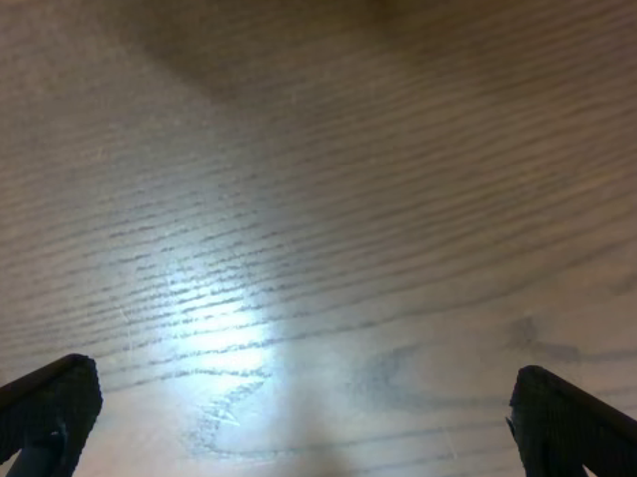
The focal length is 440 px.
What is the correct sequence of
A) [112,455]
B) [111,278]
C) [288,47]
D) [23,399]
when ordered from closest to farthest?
[23,399]
[288,47]
[111,278]
[112,455]

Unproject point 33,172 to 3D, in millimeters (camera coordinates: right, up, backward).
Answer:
(-115, 27, -173)

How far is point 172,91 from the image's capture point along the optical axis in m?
0.168

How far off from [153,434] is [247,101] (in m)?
0.171

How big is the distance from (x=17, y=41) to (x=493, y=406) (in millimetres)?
269

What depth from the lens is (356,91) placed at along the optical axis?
174mm

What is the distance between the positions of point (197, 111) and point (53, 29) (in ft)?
0.191

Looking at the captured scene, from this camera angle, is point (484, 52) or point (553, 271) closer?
point (484, 52)

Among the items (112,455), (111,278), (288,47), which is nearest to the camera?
(288,47)

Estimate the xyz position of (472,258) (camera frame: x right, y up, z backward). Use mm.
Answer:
(70, -9, -203)

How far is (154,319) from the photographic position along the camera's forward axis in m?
0.200

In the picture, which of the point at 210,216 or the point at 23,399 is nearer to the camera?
the point at 23,399

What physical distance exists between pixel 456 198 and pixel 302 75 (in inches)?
3.26

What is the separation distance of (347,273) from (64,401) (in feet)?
0.435

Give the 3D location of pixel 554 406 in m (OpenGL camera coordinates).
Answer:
(0.043, -0.031, -0.082)

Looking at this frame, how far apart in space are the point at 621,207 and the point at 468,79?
0.306 feet

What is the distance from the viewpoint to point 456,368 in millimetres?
223

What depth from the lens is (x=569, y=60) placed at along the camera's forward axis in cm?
17.6

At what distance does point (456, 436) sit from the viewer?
0.239m

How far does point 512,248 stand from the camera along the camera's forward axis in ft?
0.666

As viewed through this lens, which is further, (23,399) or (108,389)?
(108,389)

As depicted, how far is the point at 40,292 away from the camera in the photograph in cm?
19.1

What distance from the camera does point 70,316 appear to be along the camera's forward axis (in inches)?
7.72
